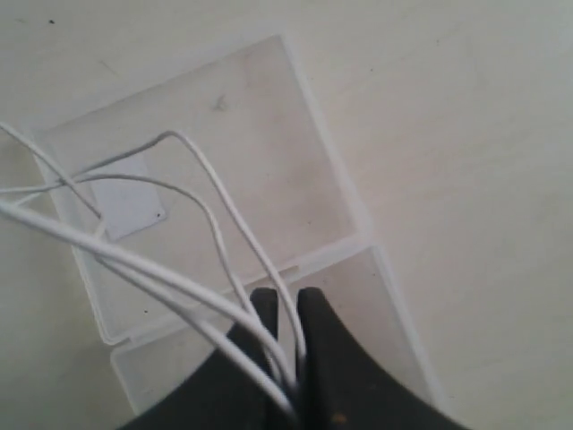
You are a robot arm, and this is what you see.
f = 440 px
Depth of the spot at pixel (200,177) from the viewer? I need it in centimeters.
roughly 19 cm
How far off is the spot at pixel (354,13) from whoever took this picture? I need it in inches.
roughly 7 in
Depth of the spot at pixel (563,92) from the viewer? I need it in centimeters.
roughly 18 cm
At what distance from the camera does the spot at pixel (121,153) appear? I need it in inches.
roughly 7 in
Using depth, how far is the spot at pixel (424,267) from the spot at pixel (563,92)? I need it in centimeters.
roughly 9 cm
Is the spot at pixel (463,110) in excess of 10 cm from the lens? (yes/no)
yes
